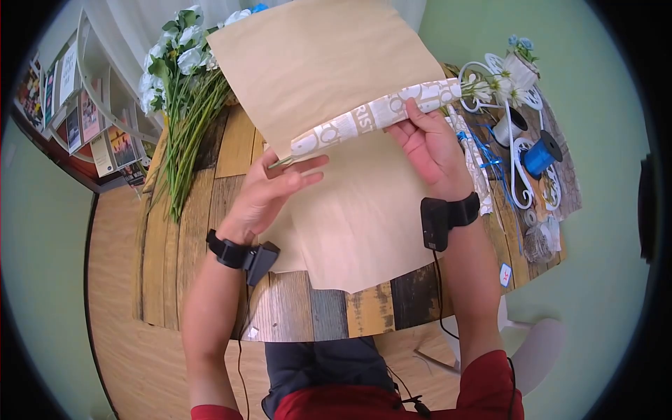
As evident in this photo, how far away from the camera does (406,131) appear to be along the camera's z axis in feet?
0.911

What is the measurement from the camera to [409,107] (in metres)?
0.241

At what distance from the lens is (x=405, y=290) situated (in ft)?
1.101

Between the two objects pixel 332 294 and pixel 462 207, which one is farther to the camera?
pixel 332 294

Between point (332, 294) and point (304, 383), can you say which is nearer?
point (332, 294)

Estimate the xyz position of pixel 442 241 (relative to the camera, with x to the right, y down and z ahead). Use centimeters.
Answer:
(14.7, 4.2, 24.3)

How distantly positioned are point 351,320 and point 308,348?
0.284 metres

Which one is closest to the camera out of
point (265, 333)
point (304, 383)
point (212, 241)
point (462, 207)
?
point (462, 207)

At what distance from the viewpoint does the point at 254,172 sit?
266 millimetres

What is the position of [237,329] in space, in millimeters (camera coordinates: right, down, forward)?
(-150, 205, 299)

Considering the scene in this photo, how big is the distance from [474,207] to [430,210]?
0.076m

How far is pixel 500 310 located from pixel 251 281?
856 mm

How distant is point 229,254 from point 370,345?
0.399 meters

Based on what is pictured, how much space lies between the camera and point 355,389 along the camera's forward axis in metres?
0.373

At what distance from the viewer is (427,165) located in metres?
0.251

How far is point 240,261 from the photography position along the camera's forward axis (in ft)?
0.920

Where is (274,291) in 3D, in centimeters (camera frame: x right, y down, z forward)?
(-8.8, 14.1, 33.9)

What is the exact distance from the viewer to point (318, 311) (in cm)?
32.8

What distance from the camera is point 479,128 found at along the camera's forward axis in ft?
1.564

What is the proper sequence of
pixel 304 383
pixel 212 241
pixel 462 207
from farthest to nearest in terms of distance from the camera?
1. pixel 304 383
2. pixel 212 241
3. pixel 462 207

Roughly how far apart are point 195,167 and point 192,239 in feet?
0.569

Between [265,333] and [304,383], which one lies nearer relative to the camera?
[265,333]

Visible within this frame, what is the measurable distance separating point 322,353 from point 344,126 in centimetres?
50.9
